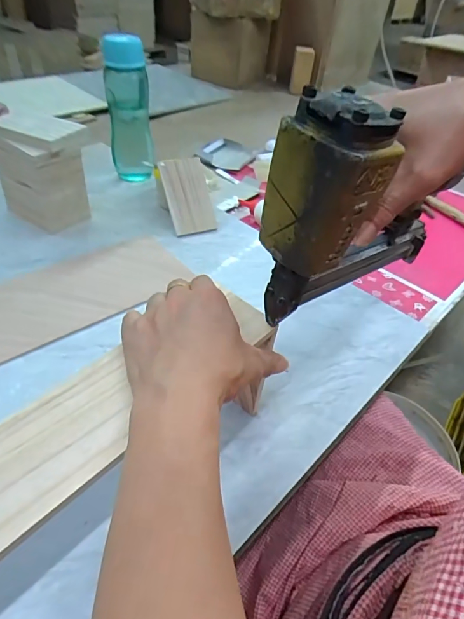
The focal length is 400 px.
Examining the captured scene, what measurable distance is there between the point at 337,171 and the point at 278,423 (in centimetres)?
27.9

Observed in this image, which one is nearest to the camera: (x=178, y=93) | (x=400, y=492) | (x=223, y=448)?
(x=223, y=448)

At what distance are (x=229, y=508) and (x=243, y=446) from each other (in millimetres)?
59

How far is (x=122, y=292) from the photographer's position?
0.535 metres

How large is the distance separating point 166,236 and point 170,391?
0.465 m

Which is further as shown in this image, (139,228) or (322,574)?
(139,228)

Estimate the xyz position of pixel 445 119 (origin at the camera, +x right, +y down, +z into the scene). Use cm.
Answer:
(13.7, -12.2, 25.3)

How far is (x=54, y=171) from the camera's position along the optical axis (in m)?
0.582

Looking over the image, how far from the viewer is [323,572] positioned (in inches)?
15.96

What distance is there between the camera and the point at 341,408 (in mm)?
435

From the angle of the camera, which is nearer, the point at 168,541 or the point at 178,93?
the point at 168,541

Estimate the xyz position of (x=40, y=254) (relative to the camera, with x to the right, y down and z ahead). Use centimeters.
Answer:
(-28.7, -8.3, 59.6)

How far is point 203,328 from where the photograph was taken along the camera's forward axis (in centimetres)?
27.2

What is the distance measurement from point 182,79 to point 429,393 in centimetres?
134.9

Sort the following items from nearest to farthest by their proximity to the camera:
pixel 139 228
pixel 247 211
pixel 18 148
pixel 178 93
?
pixel 18 148, pixel 139 228, pixel 247 211, pixel 178 93

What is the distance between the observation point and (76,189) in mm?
627

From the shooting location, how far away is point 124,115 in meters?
0.737

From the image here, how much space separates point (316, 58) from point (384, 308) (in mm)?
1261

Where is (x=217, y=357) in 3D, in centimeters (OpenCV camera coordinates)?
(-0.9, 3.1, 25.6)

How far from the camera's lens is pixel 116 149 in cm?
76.5

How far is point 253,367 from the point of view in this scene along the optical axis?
10.91 inches

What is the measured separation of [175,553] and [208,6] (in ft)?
5.110

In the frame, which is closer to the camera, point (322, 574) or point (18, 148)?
point (322, 574)
